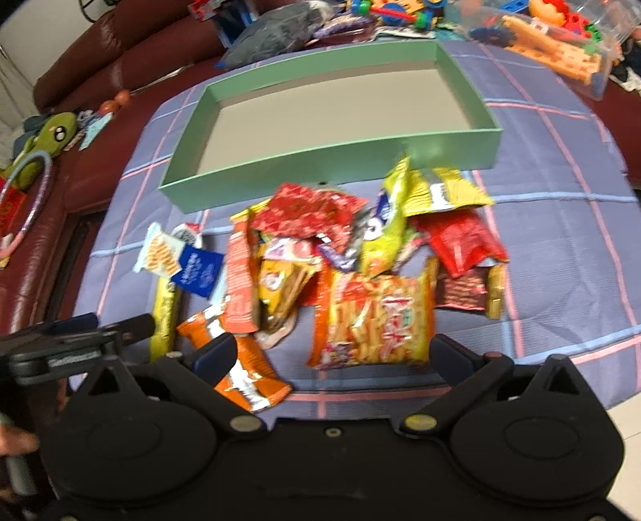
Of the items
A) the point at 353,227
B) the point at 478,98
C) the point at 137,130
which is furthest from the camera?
the point at 137,130

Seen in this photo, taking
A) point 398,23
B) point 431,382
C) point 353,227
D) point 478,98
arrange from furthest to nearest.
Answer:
point 398,23, point 478,98, point 353,227, point 431,382

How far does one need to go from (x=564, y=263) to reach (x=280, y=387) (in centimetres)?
31.8

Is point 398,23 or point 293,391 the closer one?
point 293,391

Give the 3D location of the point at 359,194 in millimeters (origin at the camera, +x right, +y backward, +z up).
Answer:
(33, -344, 82)

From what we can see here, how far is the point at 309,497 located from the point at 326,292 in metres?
0.226

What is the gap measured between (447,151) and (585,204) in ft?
0.671

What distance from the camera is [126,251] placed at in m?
0.390

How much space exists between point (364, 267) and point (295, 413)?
14.9 centimetres

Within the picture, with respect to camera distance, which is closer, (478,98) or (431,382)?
(431,382)

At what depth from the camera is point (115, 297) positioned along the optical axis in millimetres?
356

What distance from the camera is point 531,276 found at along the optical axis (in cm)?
25.8

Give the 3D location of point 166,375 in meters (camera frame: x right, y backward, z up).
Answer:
(-0.047, -0.071, -0.031)

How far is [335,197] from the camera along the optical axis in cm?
28.4

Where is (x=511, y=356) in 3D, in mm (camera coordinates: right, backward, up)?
(167, -232, -86)

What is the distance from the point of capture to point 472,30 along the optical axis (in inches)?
19.72

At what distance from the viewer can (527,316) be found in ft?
0.799

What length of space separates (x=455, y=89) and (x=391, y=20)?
0.433 m

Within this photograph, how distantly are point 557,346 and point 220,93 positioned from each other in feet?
2.039

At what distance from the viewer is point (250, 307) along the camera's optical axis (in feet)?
0.841

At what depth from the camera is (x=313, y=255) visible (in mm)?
272

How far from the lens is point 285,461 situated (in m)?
0.046

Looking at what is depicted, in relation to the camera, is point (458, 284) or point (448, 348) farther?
point (458, 284)
